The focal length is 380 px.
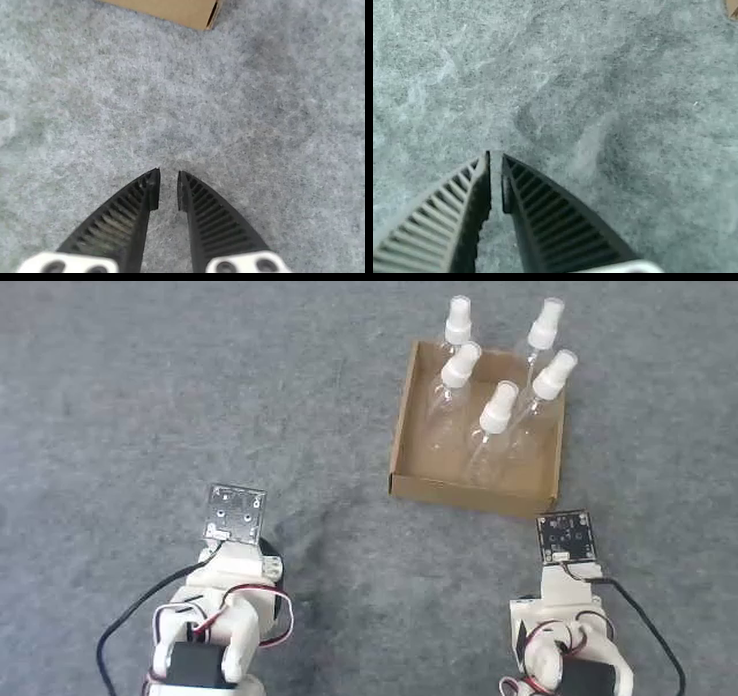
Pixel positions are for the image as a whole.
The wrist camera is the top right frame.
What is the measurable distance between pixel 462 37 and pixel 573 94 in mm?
58

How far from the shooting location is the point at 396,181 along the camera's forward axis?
0.492ft

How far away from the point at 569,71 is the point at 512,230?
0.071 m

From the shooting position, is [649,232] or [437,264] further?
[649,232]

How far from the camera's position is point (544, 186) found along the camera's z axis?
4.51 inches

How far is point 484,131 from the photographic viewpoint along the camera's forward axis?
0.156m

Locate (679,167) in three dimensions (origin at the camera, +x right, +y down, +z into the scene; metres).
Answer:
(0.049, 0.012, 0.155)

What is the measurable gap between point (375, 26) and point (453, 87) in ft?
0.163

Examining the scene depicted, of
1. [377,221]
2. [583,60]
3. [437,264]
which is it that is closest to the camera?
[437,264]

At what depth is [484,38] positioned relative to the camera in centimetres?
16.9

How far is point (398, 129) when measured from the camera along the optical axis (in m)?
0.156

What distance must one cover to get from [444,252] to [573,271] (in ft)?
0.096

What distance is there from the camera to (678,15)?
0.575 ft

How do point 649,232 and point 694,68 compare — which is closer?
point 649,232

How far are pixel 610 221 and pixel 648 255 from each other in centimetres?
1.8

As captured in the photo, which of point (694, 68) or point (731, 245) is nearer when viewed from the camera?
point (731, 245)

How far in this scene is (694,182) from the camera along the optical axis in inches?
6.06

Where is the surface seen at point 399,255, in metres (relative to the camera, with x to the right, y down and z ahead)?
(-0.035, 0.027, 0.086)

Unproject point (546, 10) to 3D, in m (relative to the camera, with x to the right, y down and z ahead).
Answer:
(-0.004, -0.059, 0.175)

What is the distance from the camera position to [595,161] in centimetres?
15.4

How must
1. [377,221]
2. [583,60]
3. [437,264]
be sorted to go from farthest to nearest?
[583,60] > [377,221] > [437,264]

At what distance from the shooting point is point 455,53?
0.166m
